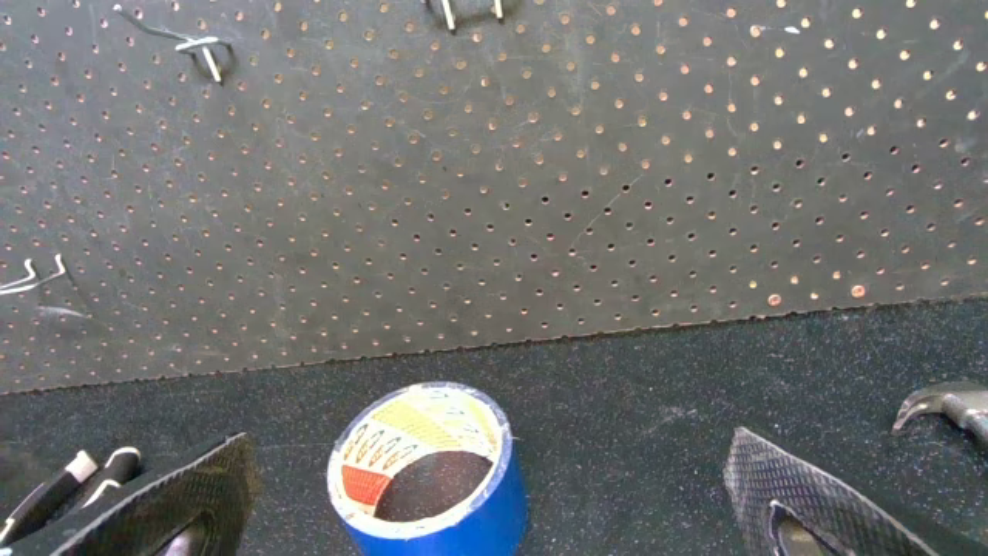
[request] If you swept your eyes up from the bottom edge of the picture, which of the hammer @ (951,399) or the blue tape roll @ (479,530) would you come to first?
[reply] the blue tape roll
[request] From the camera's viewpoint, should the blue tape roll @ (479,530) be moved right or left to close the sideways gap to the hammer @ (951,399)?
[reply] right
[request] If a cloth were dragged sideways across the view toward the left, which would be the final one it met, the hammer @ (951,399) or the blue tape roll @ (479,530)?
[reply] the blue tape roll
